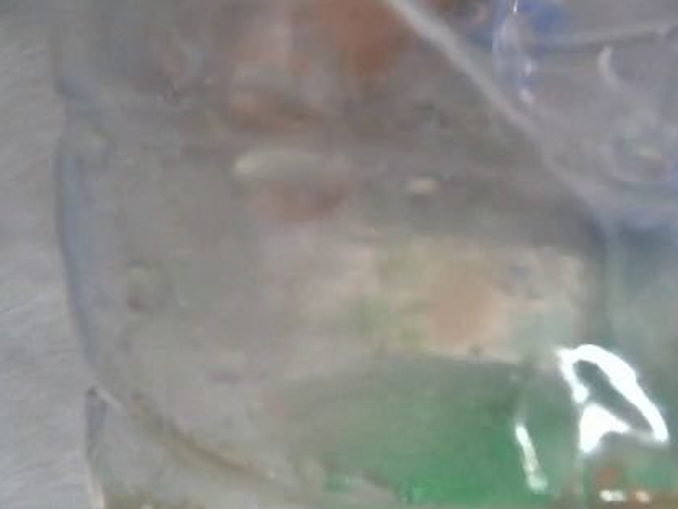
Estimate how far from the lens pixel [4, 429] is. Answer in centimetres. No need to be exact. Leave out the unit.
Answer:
19
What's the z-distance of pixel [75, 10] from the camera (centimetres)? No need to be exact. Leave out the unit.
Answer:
19
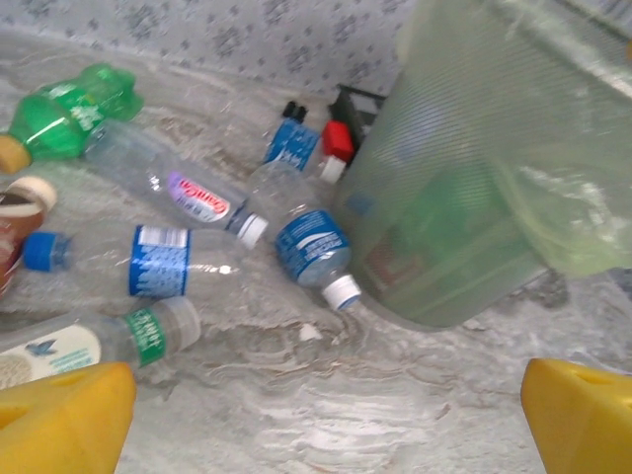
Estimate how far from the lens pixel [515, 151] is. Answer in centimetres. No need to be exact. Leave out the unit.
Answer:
23
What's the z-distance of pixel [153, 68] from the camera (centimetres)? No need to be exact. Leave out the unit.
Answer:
52
